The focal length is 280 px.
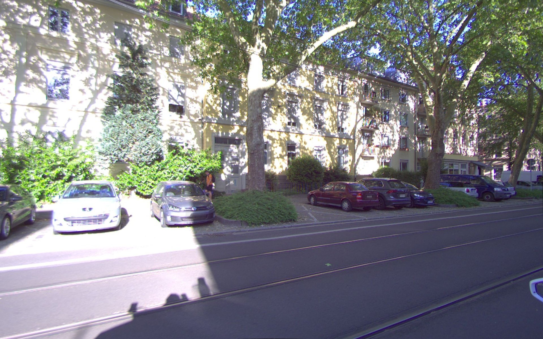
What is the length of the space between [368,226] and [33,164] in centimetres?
1526

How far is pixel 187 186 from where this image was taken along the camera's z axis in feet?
36.8

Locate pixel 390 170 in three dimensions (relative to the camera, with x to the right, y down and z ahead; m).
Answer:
(11.78, -0.12, 28.08)

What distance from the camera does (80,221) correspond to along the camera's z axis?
7.78 meters

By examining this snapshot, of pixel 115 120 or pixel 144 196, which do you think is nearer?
pixel 115 120

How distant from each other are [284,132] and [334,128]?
20.7 ft

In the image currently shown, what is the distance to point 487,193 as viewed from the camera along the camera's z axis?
67.6 feet

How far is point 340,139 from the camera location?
94.6ft

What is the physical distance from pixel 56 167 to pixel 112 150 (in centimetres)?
251

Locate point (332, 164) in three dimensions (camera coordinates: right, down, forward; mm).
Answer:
(5259, -609, 24970)

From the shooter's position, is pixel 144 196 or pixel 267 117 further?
pixel 267 117

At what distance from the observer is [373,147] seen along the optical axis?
3143cm

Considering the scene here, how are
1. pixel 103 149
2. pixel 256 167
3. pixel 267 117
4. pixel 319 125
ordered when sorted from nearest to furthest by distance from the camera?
1. pixel 256 167
2. pixel 103 149
3. pixel 267 117
4. pixel 319 125

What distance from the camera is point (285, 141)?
25359mm

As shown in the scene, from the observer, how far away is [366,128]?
30961 mm

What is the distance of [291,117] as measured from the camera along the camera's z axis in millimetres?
25958

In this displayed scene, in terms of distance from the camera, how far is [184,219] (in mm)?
8858

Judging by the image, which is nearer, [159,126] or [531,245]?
[531,245]

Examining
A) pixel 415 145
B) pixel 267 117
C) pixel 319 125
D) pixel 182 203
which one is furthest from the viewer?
pixel 415 145

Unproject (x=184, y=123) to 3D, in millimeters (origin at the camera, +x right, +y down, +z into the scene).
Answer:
(-6609, -3393, 20657)

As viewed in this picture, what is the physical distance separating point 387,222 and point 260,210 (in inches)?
178

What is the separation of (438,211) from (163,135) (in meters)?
17.6

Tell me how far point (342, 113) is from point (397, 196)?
1665 cm
